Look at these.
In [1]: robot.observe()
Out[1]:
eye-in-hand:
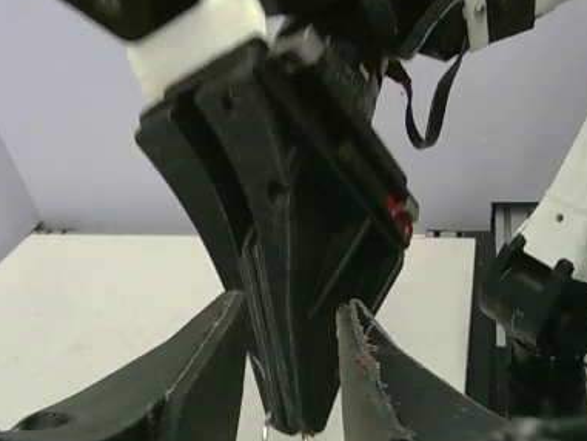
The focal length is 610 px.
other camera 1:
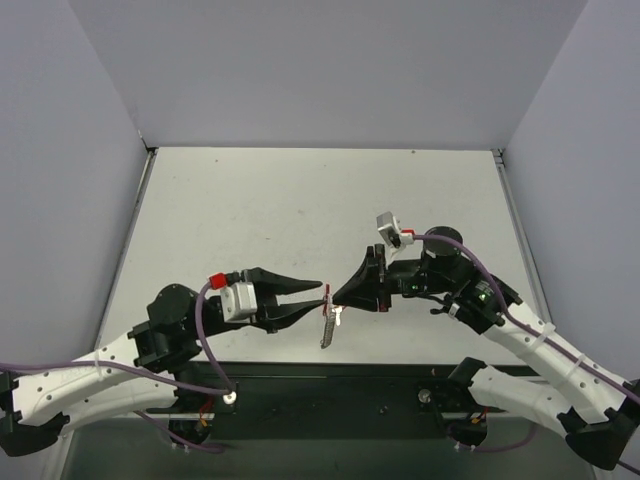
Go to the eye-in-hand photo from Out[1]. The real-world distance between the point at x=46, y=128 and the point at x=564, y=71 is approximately 28.9 in.
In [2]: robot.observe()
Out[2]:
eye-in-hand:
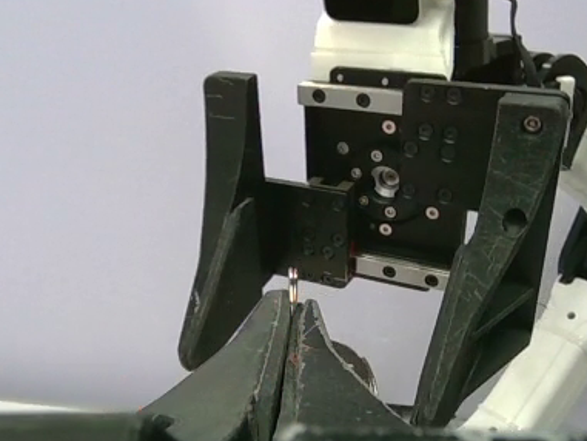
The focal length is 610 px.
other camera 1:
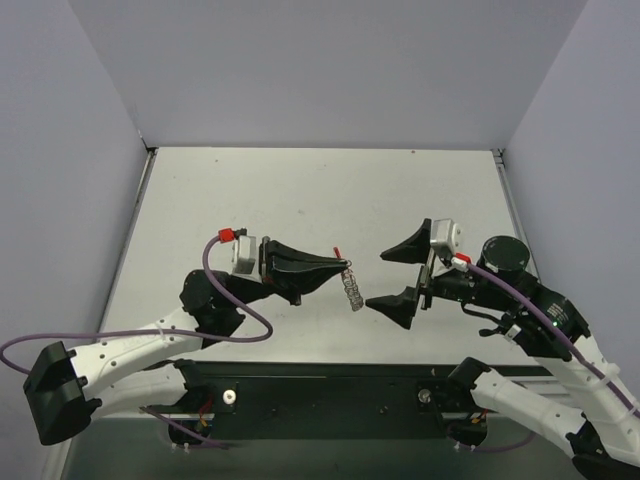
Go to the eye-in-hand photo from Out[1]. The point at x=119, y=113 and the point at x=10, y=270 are 11.3 in apart.
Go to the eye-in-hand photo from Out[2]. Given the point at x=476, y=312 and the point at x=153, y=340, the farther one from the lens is the point at x=153, y=340.
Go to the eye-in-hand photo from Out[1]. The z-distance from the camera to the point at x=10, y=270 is 35.9 in.
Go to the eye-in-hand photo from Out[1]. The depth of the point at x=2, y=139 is 38.1 in.
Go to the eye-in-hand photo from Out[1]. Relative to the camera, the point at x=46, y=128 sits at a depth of 37.0 in.
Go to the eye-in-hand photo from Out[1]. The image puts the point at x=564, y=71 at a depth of 27.1 in.
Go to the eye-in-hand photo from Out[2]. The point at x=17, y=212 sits 31.1 in from the camera.
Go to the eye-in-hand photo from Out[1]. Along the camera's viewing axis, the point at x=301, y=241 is 8.2 in out.
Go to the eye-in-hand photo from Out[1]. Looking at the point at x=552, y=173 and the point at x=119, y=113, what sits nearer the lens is the point at x=552, y=173.
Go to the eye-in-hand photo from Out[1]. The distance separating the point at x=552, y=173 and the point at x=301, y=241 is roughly 25.5 in.
